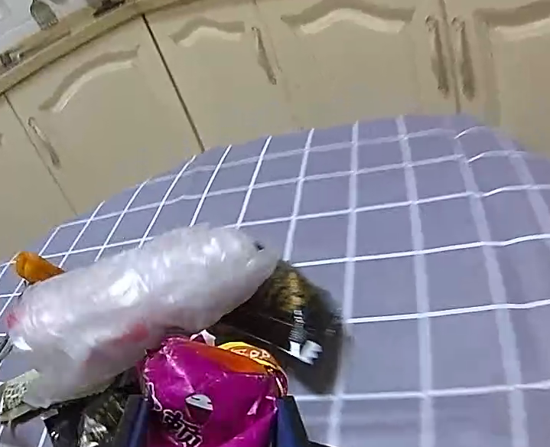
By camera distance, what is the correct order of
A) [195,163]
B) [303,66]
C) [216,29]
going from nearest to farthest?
[195,163]
[303,66]
[216,29]

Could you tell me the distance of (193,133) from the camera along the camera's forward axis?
136.1 centimetres

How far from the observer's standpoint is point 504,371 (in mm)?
155

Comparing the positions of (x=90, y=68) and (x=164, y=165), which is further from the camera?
(x=164, y=165)

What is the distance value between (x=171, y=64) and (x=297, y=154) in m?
1.017

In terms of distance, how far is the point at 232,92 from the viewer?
1.143 meters

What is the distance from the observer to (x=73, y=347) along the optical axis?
0.529ft

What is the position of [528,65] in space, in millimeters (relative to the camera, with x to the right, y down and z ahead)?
(396, -256, 632)

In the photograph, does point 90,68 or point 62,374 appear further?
point 90,68

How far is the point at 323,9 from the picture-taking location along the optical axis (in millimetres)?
829

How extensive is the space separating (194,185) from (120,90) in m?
0.952

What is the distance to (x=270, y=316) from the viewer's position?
182 mm

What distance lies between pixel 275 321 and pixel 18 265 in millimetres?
182

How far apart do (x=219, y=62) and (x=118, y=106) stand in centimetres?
29.1

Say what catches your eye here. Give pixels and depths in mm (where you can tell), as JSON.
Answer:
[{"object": "clear plastic bag", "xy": [133, 304]}, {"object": "magenta foil wrapper", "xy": [206, 442], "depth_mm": 102}]

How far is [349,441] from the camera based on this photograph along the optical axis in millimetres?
152

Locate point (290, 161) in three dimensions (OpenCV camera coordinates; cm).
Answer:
(1.1, -4.2, 32.2)

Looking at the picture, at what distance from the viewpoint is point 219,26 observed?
102.7 cm
